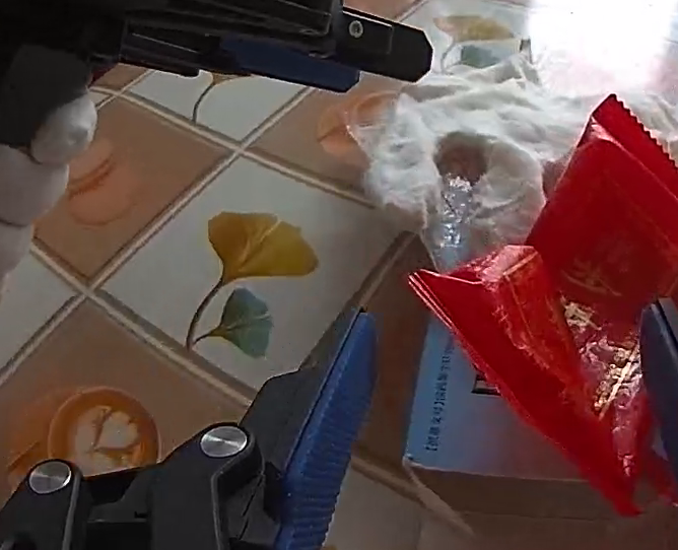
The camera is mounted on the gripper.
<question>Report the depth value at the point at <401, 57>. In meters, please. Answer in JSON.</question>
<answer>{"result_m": 0.197}</answer>
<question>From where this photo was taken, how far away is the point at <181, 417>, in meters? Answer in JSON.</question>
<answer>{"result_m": 0.203}</answer>
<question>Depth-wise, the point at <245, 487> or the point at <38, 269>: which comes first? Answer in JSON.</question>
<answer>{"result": "point at <245, 487>"}</answer>
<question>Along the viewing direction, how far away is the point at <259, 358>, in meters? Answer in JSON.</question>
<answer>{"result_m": 0.215}</answer>
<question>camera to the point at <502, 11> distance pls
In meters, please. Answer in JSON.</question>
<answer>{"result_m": 0.361}</answer>
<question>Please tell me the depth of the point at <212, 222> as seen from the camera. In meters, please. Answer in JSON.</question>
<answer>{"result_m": 0.260}</answer>
